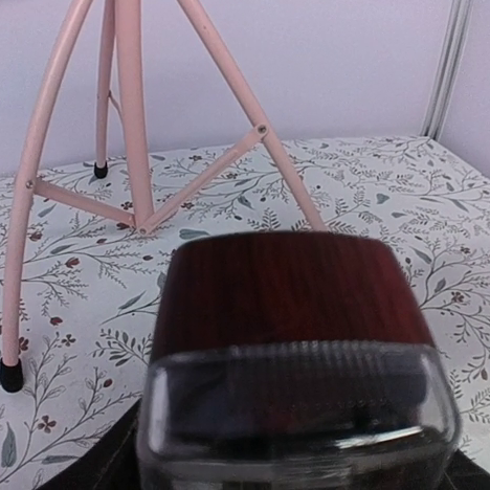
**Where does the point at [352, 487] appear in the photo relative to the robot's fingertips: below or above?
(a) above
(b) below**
(b)

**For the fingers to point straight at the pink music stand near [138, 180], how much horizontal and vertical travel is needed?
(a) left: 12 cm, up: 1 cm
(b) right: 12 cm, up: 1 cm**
(a)

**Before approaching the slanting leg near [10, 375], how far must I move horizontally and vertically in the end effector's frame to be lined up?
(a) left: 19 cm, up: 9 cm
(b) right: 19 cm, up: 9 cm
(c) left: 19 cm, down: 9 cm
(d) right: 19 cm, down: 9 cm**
(c)

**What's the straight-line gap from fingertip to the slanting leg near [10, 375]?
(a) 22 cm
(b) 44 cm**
(a)

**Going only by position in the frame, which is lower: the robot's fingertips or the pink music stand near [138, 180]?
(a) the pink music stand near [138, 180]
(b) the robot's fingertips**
(b)

